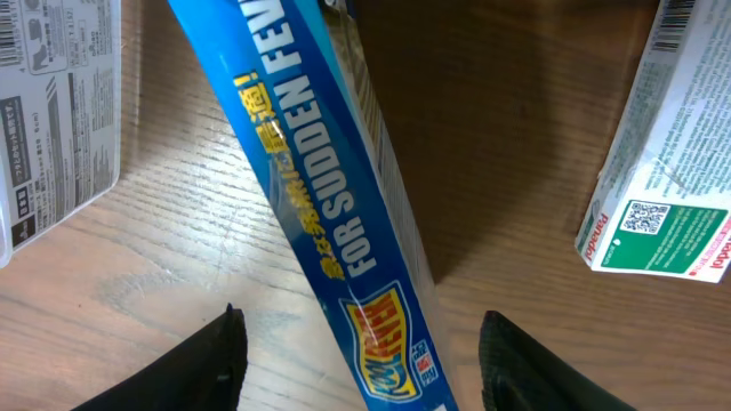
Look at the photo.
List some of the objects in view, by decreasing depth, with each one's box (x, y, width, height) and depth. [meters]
1. white and green box: [576, 0, 155, 282], 0.141 m
2. white plastic container: [0, 0, 122, 267], 0.126 m
3. blue box: [170, 0, 287, 411], 0.059 m

